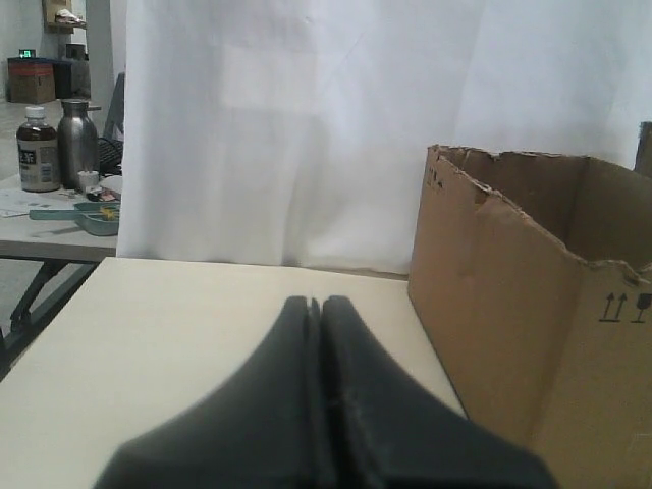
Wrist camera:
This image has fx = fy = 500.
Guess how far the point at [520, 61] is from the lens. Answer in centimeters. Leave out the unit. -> 65.1
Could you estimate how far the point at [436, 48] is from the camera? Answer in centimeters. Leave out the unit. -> 63.4
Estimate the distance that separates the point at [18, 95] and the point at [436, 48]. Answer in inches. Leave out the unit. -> 214.8
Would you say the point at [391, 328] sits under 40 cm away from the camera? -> No
